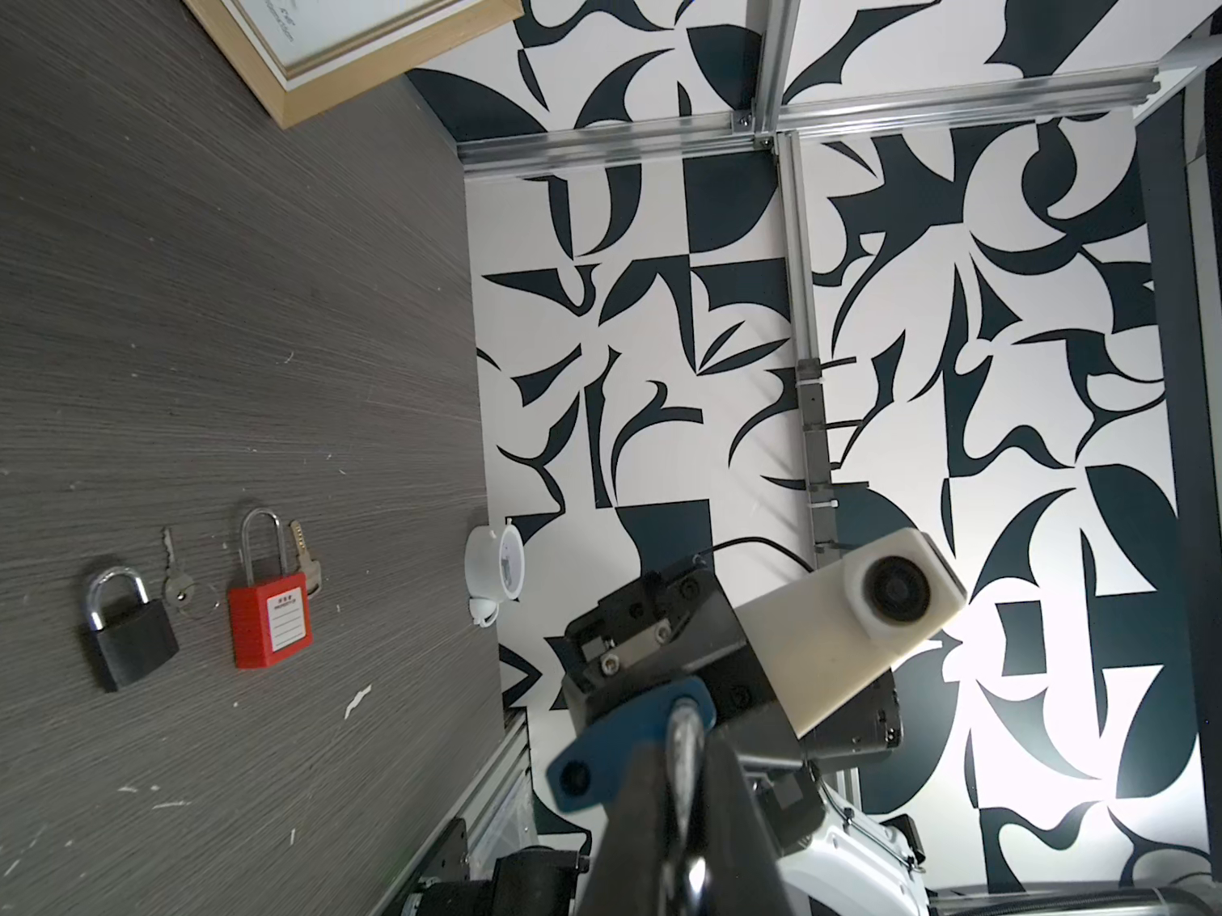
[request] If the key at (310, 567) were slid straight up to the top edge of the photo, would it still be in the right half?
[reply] no
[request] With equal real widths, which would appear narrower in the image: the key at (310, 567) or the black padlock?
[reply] the key
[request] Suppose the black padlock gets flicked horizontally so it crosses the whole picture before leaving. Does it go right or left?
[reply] right
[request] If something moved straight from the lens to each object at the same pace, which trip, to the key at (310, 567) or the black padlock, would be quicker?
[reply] the black padlock
